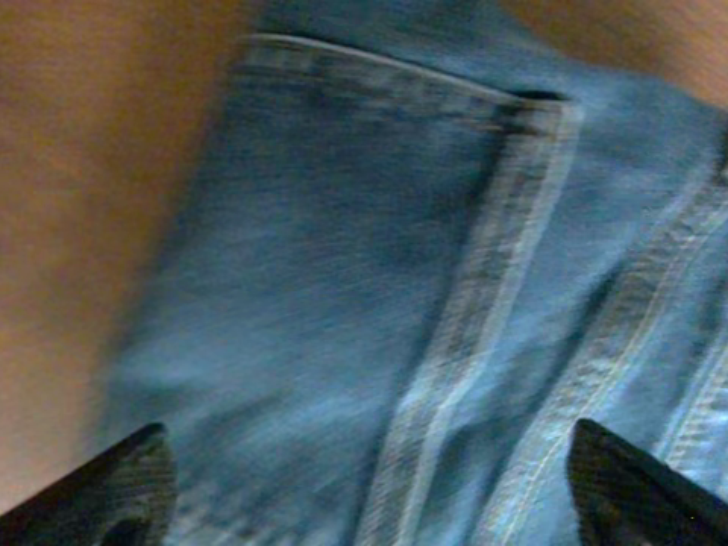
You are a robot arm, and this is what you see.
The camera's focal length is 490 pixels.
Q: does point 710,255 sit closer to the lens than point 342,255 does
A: no
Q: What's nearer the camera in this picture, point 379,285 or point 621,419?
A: point 379,285
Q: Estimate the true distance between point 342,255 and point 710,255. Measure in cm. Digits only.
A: 14.9
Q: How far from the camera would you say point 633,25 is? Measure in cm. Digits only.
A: 16.8
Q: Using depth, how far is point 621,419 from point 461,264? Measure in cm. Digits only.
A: 10.4
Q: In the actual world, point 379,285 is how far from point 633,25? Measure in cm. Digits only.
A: 12.7
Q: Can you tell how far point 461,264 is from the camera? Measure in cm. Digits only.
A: 17.0
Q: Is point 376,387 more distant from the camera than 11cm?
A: yes
